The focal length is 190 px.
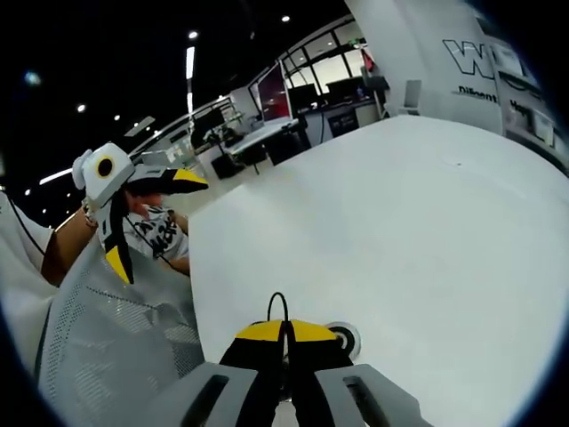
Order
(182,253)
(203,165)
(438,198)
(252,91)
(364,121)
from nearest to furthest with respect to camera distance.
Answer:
(438,198) → (182,253) → (364,121) → (203,165) → (252,91)

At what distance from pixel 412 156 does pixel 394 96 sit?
6.566ft

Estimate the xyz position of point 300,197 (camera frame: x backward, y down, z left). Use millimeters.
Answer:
(-376, -59, -28)

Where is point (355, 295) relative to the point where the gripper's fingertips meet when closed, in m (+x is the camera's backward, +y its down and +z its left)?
(-0.054, 0.011, -0.068)

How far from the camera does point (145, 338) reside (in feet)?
0.506

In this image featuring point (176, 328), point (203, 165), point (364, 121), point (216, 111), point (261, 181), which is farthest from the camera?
point (203, 165)

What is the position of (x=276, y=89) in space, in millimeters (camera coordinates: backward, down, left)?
(-564, -513, 40)

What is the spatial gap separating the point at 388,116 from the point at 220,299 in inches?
97.80

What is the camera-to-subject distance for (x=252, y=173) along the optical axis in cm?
310.9

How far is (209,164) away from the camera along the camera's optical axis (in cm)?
334.9

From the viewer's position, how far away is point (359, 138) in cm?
58.4

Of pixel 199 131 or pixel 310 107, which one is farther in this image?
pixel 199 131

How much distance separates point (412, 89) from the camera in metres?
1.247

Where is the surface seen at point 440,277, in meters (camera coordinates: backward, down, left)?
(-0.148, 0.055, -0.167)

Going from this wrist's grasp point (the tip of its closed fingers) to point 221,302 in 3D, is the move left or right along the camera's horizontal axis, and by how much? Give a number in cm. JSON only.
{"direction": "left", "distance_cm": 9.2}

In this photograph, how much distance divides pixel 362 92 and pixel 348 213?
7.951 feet

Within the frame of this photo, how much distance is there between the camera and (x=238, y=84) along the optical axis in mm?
3969

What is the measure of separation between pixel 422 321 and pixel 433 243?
0.106 meters

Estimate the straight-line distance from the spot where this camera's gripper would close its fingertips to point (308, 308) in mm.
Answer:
70

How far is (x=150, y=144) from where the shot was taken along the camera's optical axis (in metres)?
3.901

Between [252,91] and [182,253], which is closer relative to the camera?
[182,253]

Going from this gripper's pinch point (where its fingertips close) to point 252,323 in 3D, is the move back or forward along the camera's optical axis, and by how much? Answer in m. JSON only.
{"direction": "forward", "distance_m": 0.068}

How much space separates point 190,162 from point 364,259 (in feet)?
17.601

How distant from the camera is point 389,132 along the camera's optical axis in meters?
0.566

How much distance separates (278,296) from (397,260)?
0.485ft

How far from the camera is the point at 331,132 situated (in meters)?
1.840

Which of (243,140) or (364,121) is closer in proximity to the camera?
(243,140)
